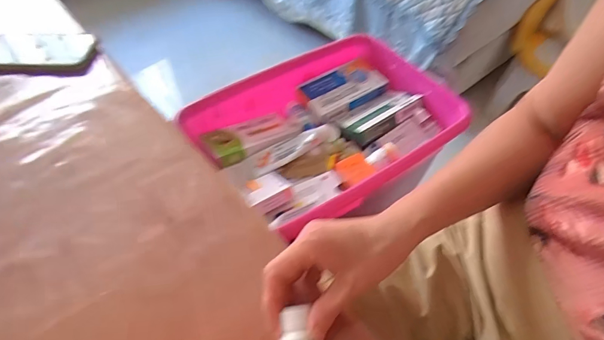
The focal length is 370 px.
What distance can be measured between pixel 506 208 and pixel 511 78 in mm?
779

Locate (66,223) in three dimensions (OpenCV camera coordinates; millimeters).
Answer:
(-247, 56, 389)

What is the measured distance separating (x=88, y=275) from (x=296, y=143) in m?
0.322

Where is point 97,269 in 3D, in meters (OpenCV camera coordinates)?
(-0.195, 0.094, 0.354)

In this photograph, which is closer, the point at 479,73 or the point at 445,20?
the point at 445,20

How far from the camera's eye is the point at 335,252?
284 mm

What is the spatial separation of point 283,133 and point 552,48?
81.9 centimetres

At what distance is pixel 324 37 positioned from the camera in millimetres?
1274

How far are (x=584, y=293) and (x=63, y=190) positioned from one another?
49.7 cm

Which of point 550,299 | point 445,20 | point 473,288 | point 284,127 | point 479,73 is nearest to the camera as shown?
point 550,299

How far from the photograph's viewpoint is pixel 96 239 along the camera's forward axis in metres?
0.376

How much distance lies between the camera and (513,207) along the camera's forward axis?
14.23 inches

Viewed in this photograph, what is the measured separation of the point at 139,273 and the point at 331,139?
0.338 metres

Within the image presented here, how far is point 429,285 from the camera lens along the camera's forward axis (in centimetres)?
39.1

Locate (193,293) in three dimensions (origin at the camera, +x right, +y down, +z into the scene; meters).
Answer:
(-0.098, 0.111, 0.337)

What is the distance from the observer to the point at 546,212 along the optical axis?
30.0 cm

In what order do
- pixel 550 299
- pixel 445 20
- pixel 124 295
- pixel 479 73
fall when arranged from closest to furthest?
pixel 550 299 < pixel 124 295 < pixel 445 20 < pixel 479 73

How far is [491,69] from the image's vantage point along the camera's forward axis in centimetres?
108.8

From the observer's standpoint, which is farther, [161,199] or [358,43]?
[358,43]

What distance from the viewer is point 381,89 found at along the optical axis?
630mm

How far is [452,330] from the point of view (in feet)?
1.282

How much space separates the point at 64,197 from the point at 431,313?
413 millimetres
